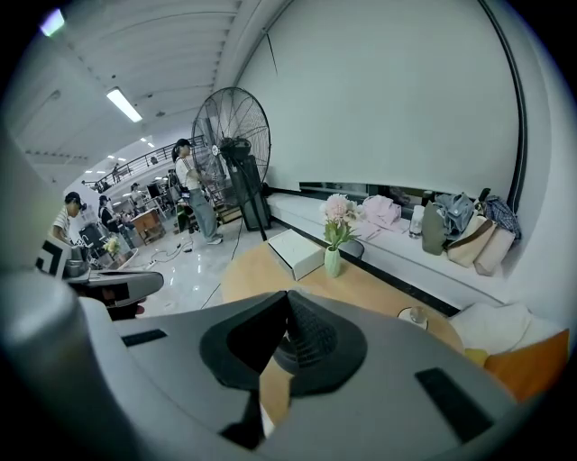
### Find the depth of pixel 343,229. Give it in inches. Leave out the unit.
15.0

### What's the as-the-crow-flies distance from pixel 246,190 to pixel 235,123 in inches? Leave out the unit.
18.1

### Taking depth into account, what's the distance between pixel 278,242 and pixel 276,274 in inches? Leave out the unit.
5.8

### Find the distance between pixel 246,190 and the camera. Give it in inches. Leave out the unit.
37.9

